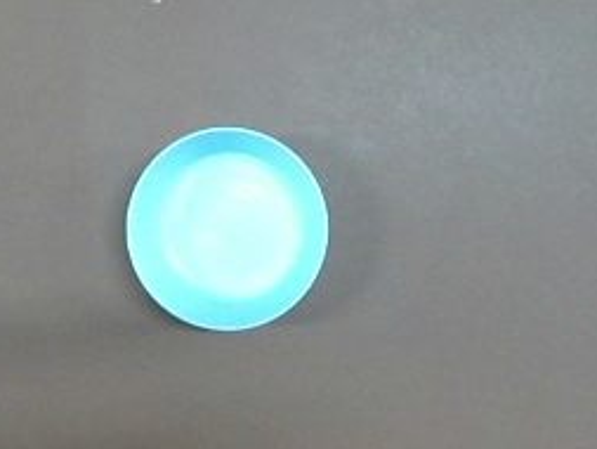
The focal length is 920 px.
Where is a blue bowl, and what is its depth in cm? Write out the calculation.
Position in the image: (227, 223)
Endpoints: (227, 128), (227, 329)
Size in pixels = 329 - 128 = 201 px
Physical size ≈ 12.1 cm
Depth = focal length · physical size / size in pixels = 920 · 12.1 / 201 = 55.4 cm
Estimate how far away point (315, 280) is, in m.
0.59
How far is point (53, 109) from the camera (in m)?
0.58
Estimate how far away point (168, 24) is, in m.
0.57
